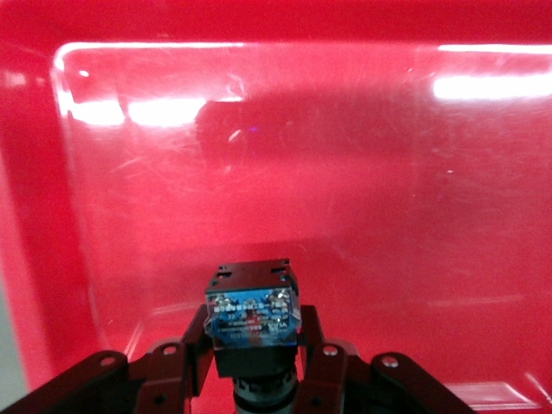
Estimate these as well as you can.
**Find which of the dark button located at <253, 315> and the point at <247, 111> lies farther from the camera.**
the point at <247, 111>

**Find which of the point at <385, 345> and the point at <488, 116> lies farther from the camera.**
the point at <385, 345>

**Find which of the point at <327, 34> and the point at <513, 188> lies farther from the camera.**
the point at <513, 188>

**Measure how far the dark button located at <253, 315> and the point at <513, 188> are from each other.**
15 centimetres

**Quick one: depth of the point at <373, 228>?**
18 centimetres

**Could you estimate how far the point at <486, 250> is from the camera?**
19 centimetres

